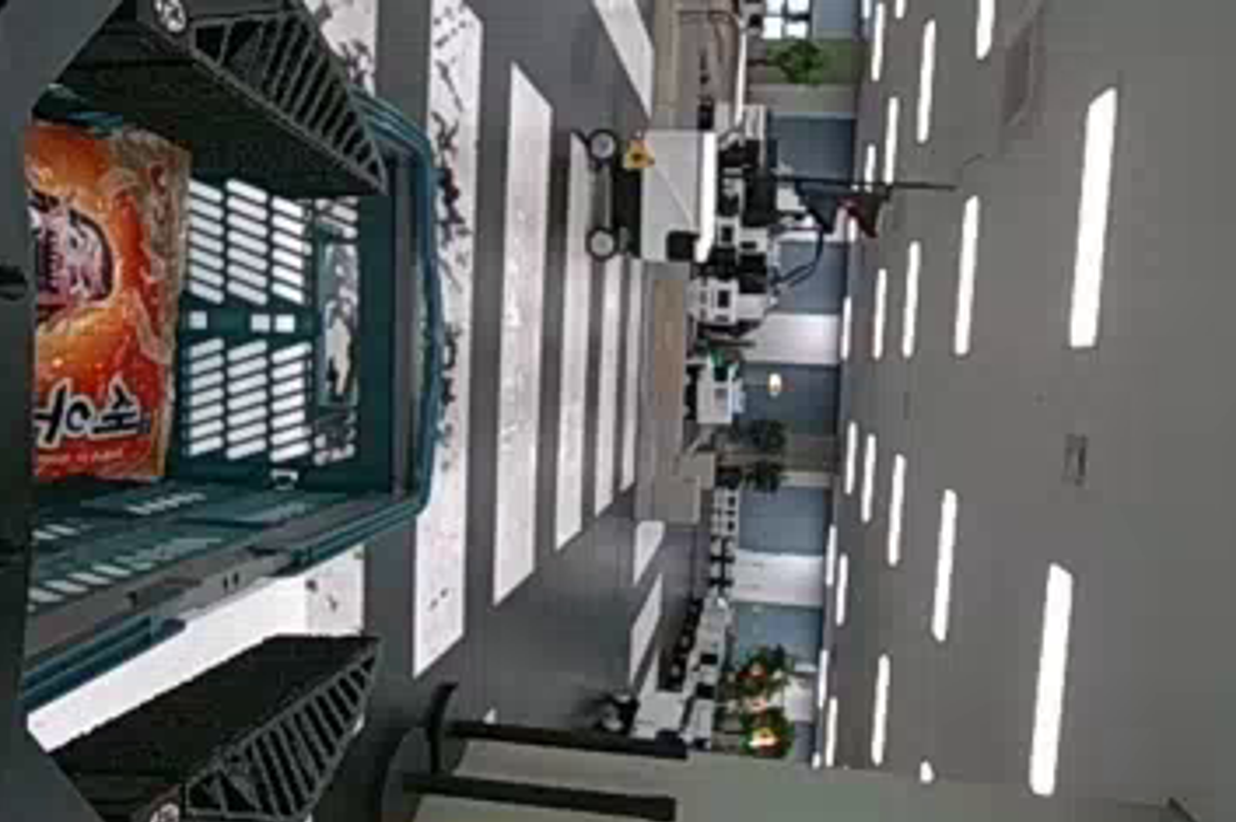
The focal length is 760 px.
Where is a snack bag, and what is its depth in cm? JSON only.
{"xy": [110, 183], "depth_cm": 32.3}
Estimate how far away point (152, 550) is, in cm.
28.0
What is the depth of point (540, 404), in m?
3.721
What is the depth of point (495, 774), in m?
2.859
